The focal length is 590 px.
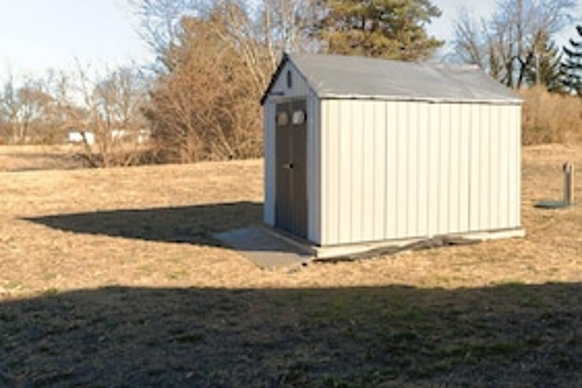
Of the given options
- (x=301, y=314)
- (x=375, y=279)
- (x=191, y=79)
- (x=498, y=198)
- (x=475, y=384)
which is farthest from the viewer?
(x=191, y=79)

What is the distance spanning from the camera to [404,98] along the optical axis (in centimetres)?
727

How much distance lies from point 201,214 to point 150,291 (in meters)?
4.72

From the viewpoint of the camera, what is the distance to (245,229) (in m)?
9.27

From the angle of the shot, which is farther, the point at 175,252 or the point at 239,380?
the point at 175,252

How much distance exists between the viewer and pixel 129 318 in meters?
5.54

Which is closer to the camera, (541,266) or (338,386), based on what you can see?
(338,386)

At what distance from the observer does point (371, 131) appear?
7.22m

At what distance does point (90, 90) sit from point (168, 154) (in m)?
3.08

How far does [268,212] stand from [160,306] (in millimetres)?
3589

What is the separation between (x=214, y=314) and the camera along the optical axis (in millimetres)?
5509

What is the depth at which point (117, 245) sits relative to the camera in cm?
852

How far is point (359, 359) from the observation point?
4210 mm

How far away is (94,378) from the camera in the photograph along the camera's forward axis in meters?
4.34

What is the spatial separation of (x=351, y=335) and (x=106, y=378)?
5.39 ft

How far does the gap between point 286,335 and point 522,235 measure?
438 cm

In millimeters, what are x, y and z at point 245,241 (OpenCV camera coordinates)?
(-528, 603, 8362)

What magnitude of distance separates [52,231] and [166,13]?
15419mm

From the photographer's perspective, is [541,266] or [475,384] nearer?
[475,384]

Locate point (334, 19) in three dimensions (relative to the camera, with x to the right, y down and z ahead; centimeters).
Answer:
(199, -792, 2662)

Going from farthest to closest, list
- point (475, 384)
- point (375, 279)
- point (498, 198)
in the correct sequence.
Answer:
point (498, 198) → point (375, 279) → point (475, 384)

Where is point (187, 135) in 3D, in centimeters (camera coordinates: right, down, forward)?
(-323, -201, 2102)

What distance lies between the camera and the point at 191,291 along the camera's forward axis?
6.26m
